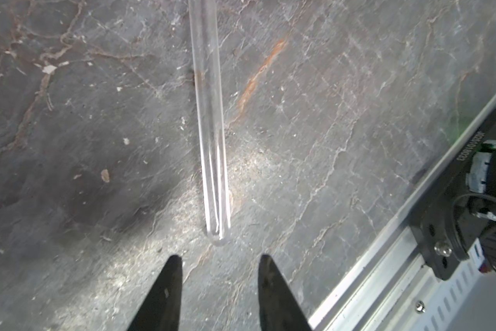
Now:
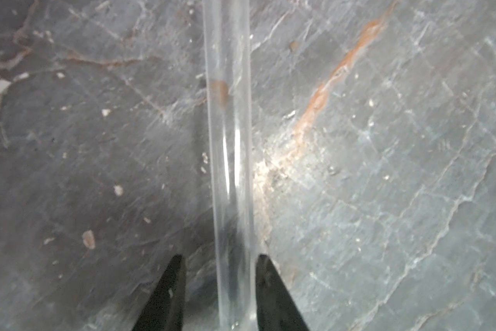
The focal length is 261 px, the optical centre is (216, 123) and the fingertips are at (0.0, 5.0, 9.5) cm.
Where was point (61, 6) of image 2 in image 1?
[92, 20]
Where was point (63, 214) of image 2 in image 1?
[88, 157]
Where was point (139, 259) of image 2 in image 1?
[139, 189]
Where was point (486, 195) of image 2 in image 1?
[353, 147]
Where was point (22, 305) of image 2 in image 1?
[55, 225]
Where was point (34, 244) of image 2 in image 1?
[67, 179]
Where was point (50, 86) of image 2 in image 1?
[83, 70]
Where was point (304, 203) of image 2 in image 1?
[246, 151]
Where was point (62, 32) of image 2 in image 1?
[92, 36]
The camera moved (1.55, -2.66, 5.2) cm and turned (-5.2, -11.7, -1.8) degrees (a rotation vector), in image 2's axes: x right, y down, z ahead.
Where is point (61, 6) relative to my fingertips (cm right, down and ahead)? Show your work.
Same point in image 1: (92, 20)
Lens distortion: small
Without the rotation = (92, 20) rotated by (5.2, 11.7, 1.8) degrees = (152, -3)
Disparity in x = 152 − 61 = 91 px
Pixels from centre = 152 − 216 = -64 px
Depth = (focal length × move right − pixels from centre × move ahead) / disparity = (261 × 1.55 − (-64) × 5.2) / 91 = (404.55 − (-332.8)) / 91 = 737.35 / 91 = 8.1 cm
Right of the camera ≈ -4.8 cm
Down from the camera ≈ -3.4 cm
Offset = (right, down, depth) − fingertips = (-4.8, -3.4, 8.1) − (0.0, 5.0, 9.5) = (-4.8, -8.4, -1.4) cm
Between the fingers? no
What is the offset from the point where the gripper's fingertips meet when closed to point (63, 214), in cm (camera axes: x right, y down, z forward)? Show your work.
Same point in image 1: (88, 157)
Lens distortion: small
Without the rotation = (88, 157) rotated by (5.2, 11.7, 1.8) degrees = (149, 129)
Disparity in x = 149 − 63 = 86 px
Pixels from centre = 149 − 216 = -67 px
Depth = (focal length × move right − pixels from centre × move ahead) / disparity = (261 × 1.55 − (-67) × 5.2) / 86 = (404.55 − (-348.4)) / 86 = 752.95 / 86 = 8.8 cm
Right of the camera ≈ -5.2 cm
Down from the camera ≈ 2.9 cm
Offset = (right, down, depth) − fingertips = (-5.2, 2.9, 8.8) − (0.0, 5.0, 9.5) = (-5.2, -2.1, -0.7) cm
Between the fingers? no
